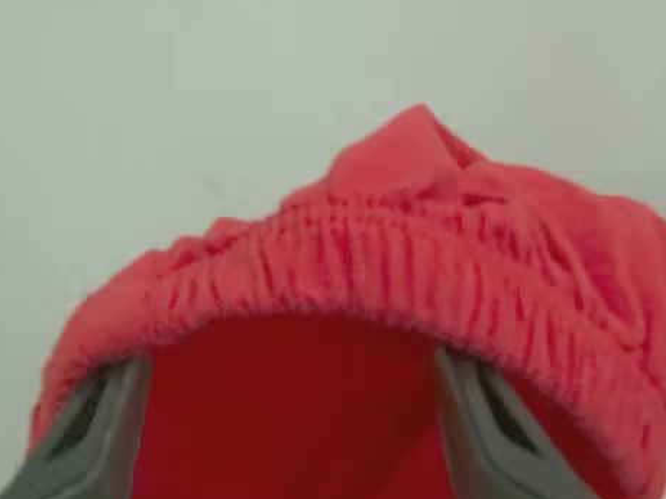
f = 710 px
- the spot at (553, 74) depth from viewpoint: 102.5 cm
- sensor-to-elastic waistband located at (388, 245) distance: 10.1 cm
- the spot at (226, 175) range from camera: 72.9 cm
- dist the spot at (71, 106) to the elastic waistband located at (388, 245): 56.5 cm
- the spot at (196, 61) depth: 66.5 cm
